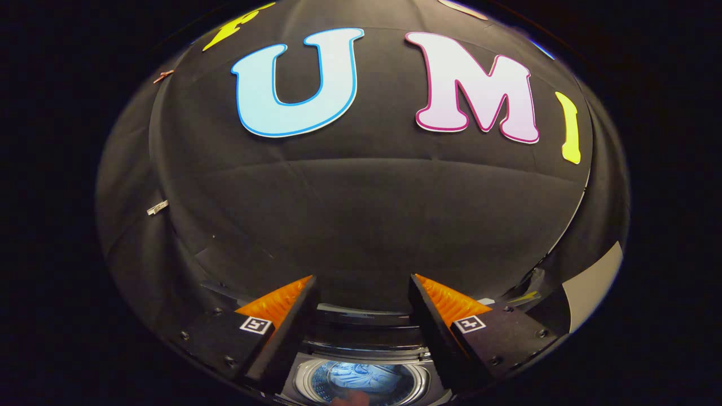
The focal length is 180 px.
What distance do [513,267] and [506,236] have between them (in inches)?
10.42

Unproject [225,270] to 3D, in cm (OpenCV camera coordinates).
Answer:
(-69.7, 34.2, 66.5)

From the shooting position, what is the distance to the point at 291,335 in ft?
0.23

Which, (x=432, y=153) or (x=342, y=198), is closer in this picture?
(x=432, y=153)

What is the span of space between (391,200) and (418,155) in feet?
0.43

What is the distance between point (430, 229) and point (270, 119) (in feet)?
1.59

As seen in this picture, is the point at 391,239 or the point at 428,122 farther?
the point at 391,239

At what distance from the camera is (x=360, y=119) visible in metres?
0.31

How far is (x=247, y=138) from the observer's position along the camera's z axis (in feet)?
1.08

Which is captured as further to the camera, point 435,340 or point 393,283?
point 393,283

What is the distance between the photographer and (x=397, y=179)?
384 millimetres

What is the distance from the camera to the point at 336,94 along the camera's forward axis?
283 millimetres

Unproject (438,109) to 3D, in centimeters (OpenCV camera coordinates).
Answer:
(14.1, -22.6, 29.1)

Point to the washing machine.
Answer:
(361, 361)

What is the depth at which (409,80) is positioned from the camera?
0.26m

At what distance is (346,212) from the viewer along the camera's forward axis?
43.8 centimetres

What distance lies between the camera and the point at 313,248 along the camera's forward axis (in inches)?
20.16

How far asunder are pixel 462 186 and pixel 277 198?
1.460 feet
